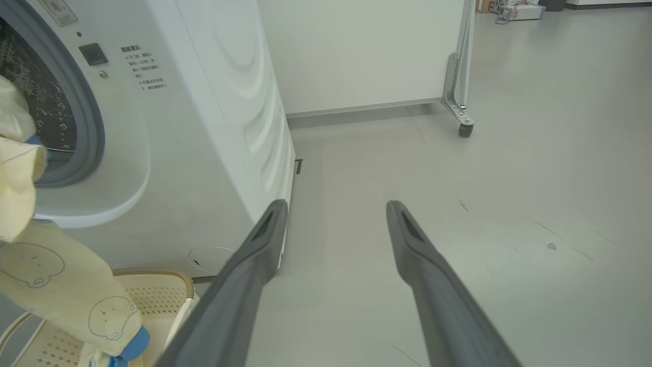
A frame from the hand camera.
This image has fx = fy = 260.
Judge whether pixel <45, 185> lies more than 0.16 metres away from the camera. Yes
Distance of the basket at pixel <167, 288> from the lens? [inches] 17.5 inches
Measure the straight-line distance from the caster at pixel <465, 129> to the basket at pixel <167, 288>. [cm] 95.8 centimetres
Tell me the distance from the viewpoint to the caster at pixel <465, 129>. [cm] 88.2 centimetres
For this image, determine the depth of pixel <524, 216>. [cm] 60.8 centimetres
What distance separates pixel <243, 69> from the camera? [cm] 48.5 centimetres
